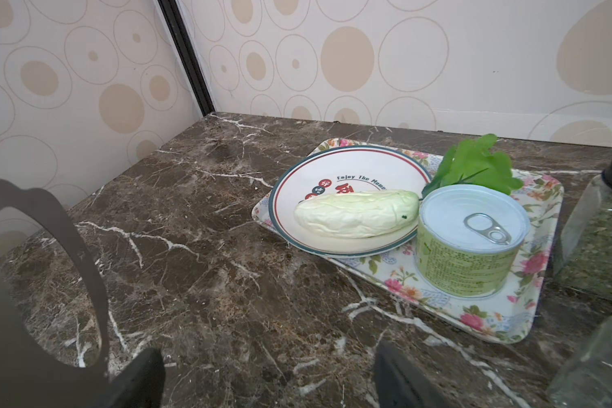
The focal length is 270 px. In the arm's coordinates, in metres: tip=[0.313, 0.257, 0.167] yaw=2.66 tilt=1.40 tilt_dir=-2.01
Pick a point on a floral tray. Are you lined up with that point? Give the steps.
Floral tray: pixel (490, 326)
Going straight down, the gripper lands: below the image
Gap right in the image ≈ 0.151 m
Gap up in the image ≈ 0.074 m
Image right, in the arm's axes = (cos(yaw), sin(yaw)) = (cos(2.66), sin(2.66)) = (-0.886, 0.463)
Image up, in the arm's axes = (-sin(yaw), cos(yaw)) = (-0.463, -0.886)
Move = gap right · image right + gap up · image up = 0.151 · (-0.886, 0.463) + 0.074 · (-0.463, -0.886) = (-0.168, 0.004) m
New position = tip + move = (0.313, 0.257) + (-0.168, 0.004) = (0.145, 0.261) m
Distance to move = √((-0.168)² + 0.004²) = 0.168 m
Lined up (within 0.02 m)? 0.168 ≥ 0.02, so no
